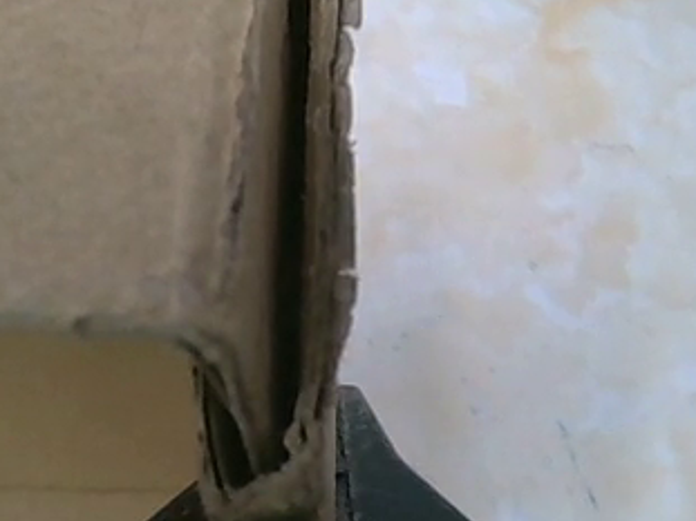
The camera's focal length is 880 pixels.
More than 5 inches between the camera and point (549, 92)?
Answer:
yes
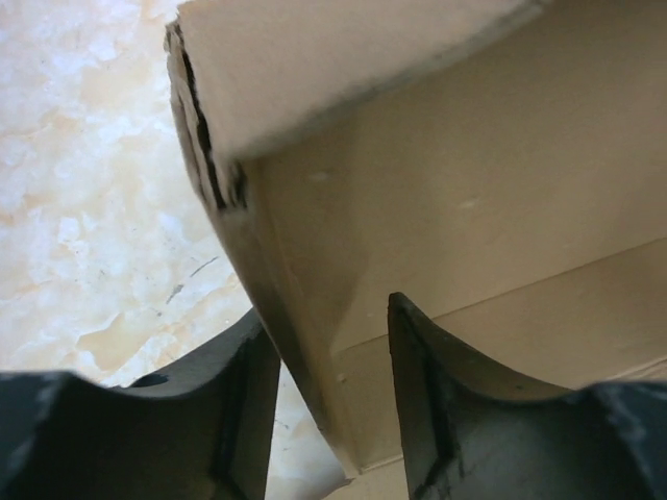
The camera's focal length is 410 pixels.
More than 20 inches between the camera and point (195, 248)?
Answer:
no
